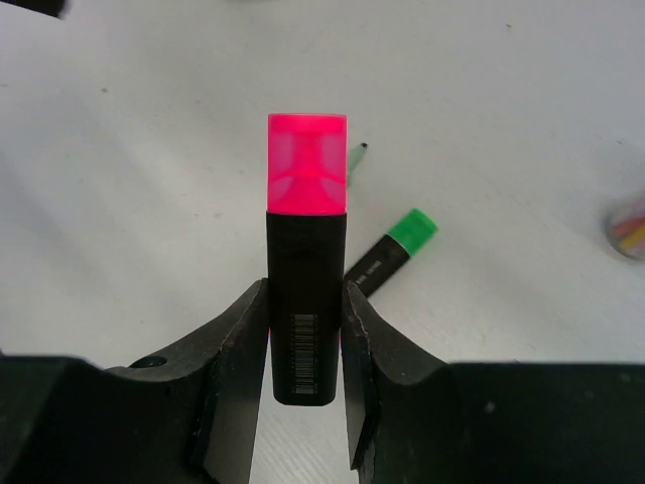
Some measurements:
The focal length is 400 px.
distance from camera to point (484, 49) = 37 cm
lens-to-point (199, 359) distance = 8 cm
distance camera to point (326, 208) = 13 cm
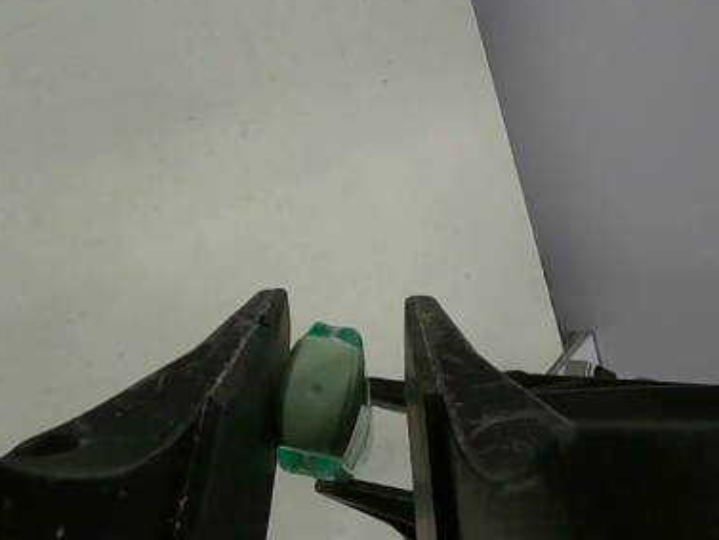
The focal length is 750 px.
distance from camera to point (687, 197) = 71 cm
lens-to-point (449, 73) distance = 65 cm
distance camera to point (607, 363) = 80 cm
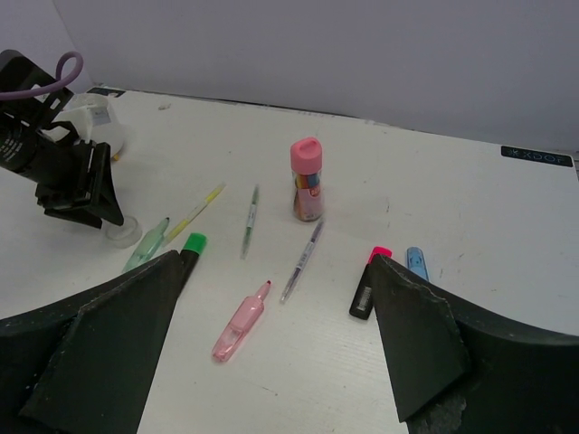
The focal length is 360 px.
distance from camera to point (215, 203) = 58 cm
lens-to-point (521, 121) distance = 65 cm
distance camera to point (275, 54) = 74 cm
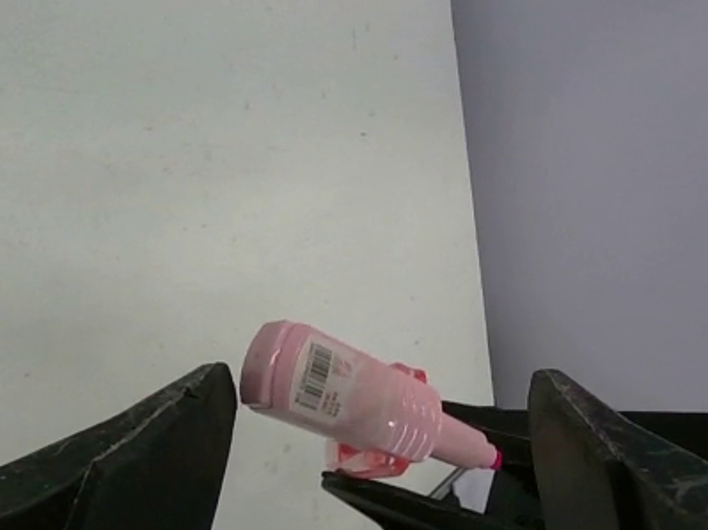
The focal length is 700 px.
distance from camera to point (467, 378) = 66 cm
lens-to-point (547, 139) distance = 70 cm
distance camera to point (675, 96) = 63 cm
